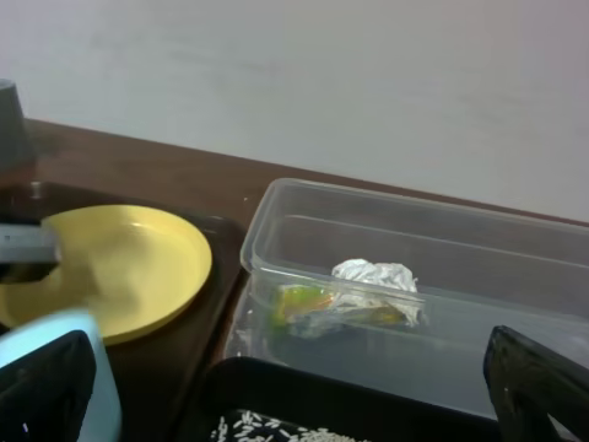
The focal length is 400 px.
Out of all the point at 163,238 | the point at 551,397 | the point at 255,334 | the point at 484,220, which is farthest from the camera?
the point at 163,238

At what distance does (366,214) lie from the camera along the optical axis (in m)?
0.34

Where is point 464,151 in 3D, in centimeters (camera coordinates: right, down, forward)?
(24.2, -9.9, 57.4)

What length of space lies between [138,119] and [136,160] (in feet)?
0.32

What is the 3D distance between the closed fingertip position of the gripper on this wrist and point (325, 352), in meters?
0.20

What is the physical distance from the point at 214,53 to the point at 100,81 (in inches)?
7.78

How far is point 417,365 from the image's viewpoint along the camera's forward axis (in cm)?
26.5

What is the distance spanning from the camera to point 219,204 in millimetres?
494

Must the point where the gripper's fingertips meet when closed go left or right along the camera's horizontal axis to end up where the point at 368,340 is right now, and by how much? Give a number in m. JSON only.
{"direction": "right", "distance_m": 0.054}

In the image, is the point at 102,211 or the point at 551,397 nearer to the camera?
the point at 551,397

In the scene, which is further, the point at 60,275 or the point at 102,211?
the point at 102,211

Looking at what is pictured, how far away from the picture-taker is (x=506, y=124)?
1.796 feet

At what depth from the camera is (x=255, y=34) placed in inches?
21.40

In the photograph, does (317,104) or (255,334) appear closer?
(255,334)

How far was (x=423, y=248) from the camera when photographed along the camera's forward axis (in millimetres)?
354

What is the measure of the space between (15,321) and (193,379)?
0.468 ft

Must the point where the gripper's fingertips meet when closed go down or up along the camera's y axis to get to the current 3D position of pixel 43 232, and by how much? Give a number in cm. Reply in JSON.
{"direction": "up", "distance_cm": 2.7}

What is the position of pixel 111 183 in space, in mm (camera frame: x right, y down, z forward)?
(-237, -48, 506)

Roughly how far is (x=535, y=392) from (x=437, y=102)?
532 mm

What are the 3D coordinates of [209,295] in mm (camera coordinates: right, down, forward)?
(-76, 66, 350)

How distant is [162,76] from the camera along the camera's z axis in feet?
1.94

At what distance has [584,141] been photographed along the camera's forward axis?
1.777 feet

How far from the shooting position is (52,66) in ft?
2.01

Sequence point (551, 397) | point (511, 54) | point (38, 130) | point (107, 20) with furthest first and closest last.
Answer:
point (38, 130) → point (107, 20) → point (511, 54) → point (551, 397)

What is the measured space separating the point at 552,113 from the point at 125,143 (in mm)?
616

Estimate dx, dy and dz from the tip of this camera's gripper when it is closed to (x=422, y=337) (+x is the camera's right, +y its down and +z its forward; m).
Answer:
(0.085, 0.039, 0.161)

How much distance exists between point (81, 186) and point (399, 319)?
16.40 inches
